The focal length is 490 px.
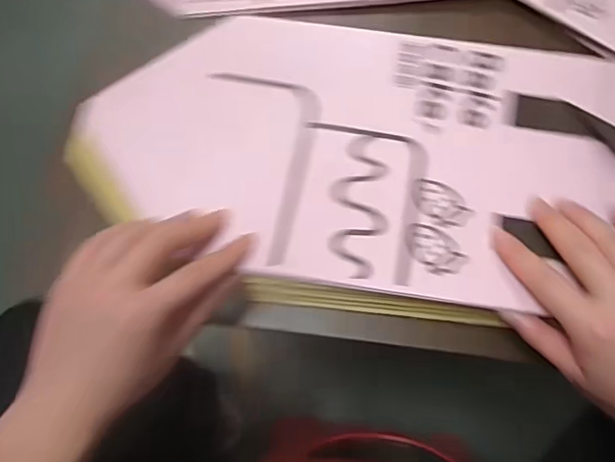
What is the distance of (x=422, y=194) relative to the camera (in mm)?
355

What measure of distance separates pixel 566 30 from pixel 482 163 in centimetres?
19.9

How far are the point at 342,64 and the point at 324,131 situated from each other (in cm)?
5.6

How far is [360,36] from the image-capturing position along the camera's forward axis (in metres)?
0.39

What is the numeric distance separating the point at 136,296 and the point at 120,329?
0.02m

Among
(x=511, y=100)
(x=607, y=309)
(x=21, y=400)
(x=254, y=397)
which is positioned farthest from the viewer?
(x=254, y=397)

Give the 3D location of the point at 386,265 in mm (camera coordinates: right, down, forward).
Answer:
(55, 24, 338)

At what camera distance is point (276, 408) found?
94.1 centimetres

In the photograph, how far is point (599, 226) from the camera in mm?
307

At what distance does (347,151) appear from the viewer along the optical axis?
0.37 meters

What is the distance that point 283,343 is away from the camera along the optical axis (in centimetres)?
95.7

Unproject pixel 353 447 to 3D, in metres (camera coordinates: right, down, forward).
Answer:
(0.058, 0.263, 0.599)

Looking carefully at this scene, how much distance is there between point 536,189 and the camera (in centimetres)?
34.5

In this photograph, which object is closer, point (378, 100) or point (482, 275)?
point (482, 275)

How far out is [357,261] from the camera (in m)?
0.34

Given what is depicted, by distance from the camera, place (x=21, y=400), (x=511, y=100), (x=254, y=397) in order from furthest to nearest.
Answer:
(x=254, y=397) → (x=511, y=100) → (x=21, y=400)

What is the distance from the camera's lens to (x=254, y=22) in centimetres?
40.2

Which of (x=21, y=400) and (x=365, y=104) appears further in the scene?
(x=365, y=104)

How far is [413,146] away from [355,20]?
6.79 inches

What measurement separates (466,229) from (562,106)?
12.7cm

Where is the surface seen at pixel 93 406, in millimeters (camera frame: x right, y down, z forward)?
(-124, 103, 307)

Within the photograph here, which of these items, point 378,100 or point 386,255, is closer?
point 386,255

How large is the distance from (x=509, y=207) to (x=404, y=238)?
8.0cm
